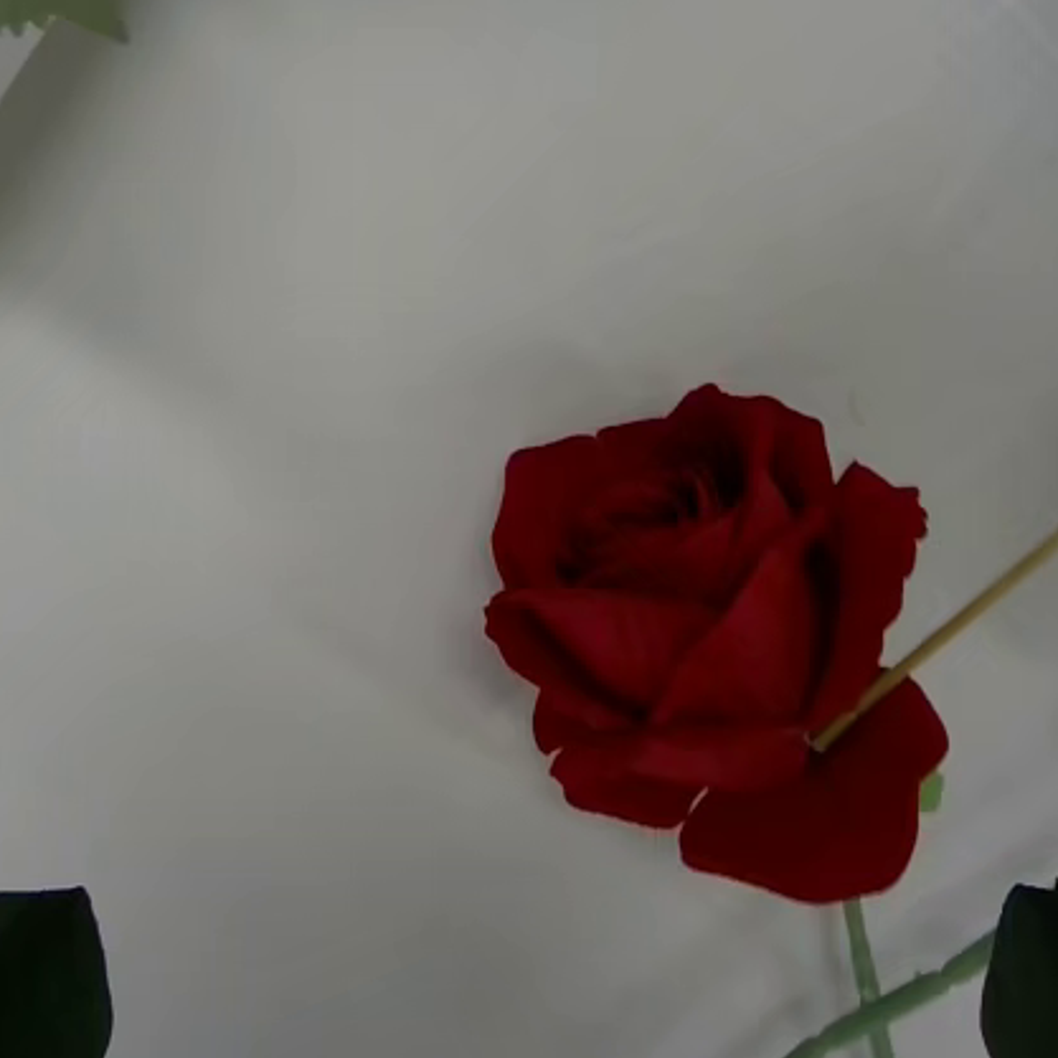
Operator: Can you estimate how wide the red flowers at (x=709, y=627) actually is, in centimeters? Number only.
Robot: 6.6
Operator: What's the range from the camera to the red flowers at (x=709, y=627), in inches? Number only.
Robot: 6.1
